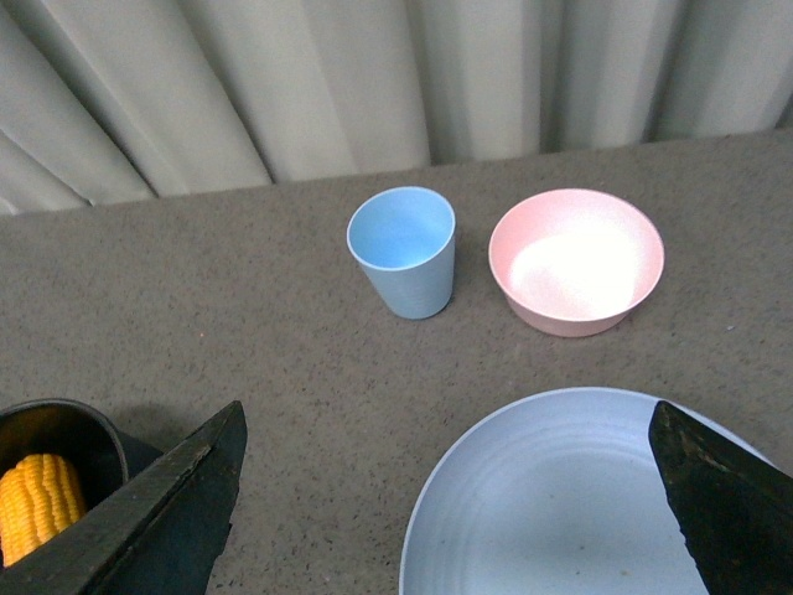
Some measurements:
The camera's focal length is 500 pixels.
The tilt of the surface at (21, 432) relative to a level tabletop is 88°.
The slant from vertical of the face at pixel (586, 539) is 88°.
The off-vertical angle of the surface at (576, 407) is 44°.
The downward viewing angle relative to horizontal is 53°.
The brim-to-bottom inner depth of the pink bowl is 1.7 in.
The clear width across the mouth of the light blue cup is 2.8 in.
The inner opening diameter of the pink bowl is 4.5 in.
